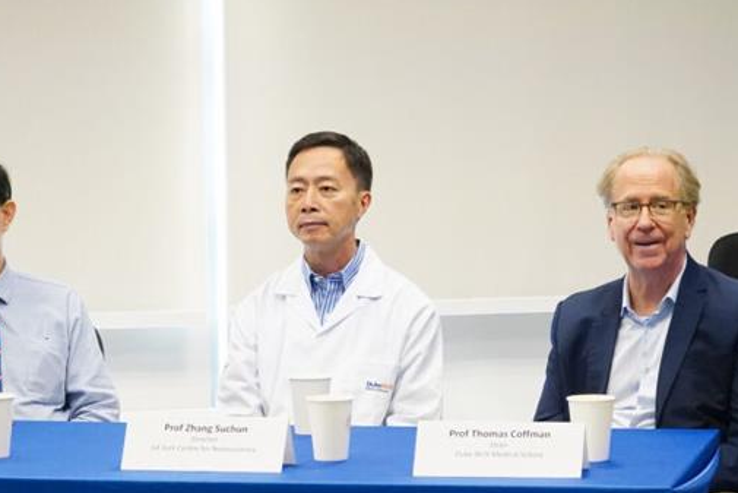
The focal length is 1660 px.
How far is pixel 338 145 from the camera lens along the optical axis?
3.47m

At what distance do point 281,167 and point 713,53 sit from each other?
4.93 ft

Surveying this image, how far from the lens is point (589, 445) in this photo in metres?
2.66

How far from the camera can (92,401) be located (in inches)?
148

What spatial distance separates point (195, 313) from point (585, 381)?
2319mm

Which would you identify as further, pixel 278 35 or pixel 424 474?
pixel 278 35

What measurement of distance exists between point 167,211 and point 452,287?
953 mm

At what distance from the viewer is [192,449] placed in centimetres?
270

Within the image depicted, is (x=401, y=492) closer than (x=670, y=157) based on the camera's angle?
Yes

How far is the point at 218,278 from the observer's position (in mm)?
5465

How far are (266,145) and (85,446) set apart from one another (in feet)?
8.36

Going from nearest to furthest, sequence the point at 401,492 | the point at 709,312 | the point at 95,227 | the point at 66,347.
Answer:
the point at 401,492
the point at 709,312
the point at 66,347
the point at 95,227

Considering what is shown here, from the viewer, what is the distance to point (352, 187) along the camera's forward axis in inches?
137

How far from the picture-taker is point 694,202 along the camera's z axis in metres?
3.25

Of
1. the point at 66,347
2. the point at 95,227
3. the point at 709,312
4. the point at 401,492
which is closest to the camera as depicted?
the point at 401,492

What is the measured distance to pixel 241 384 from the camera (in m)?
3.56

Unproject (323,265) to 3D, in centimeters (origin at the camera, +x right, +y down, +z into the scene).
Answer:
(-9, 4, 355)

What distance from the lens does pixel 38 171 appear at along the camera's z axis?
5.35 m

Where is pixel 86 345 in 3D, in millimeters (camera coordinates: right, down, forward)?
(-622, 223, 3770)

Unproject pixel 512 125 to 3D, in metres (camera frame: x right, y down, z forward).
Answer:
(0.48, -0.40, 5.50)

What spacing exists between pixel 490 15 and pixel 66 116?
54.8 inches

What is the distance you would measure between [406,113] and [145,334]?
3.64 feet

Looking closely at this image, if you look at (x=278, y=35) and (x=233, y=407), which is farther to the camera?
(x=278, y=35)
